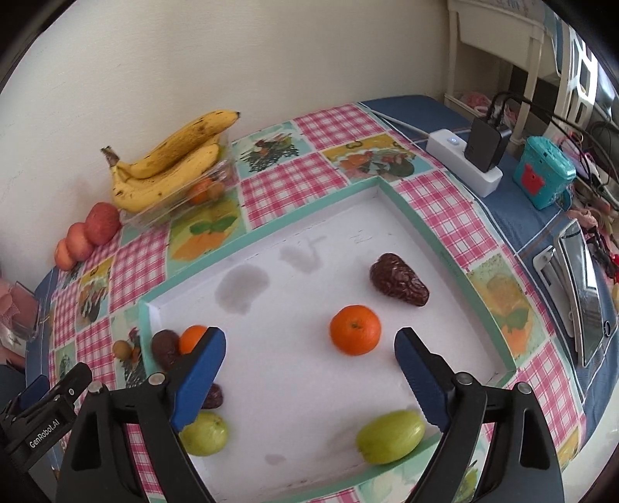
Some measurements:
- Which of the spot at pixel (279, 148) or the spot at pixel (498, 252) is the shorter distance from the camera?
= spot at pixel (498, 252)
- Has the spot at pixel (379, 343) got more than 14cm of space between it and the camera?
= Yes
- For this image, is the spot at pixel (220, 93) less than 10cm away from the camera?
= No
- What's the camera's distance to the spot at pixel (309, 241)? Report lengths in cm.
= 23.5
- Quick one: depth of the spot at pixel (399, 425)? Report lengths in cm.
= 12.3
